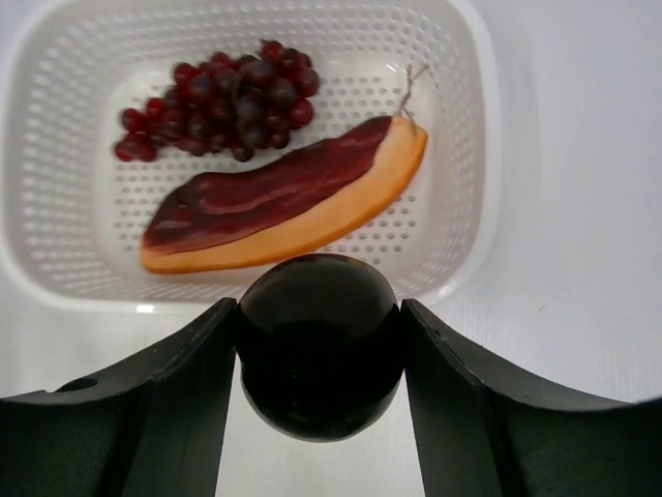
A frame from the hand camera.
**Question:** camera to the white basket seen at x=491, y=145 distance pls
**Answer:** 0.260 meters

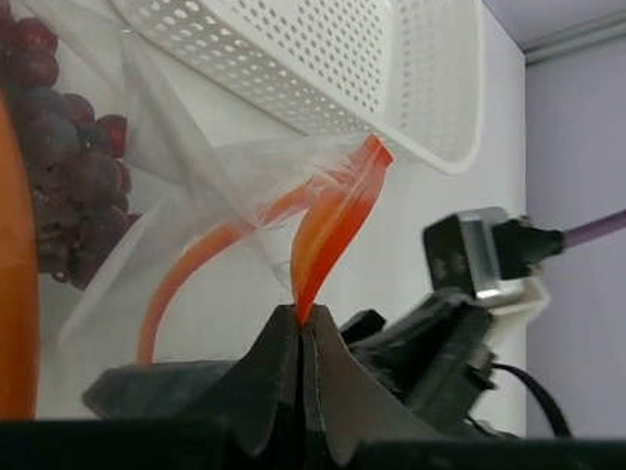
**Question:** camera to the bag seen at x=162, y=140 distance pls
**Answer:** 0.358 meters

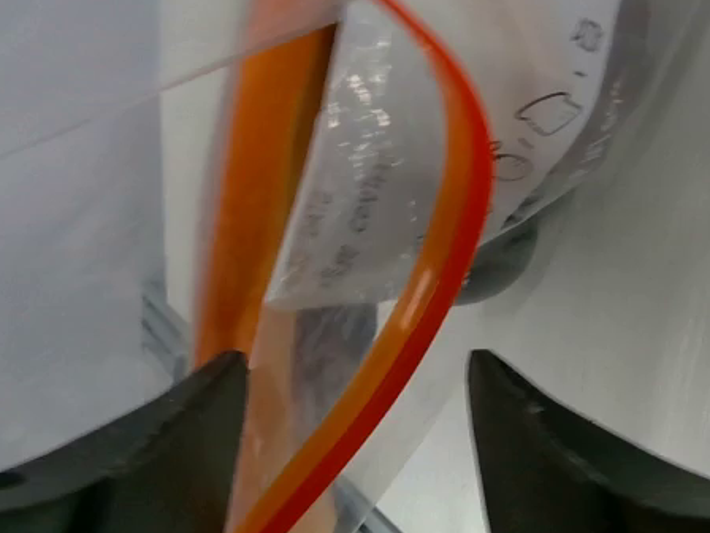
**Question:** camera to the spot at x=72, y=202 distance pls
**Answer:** 0.606 meters

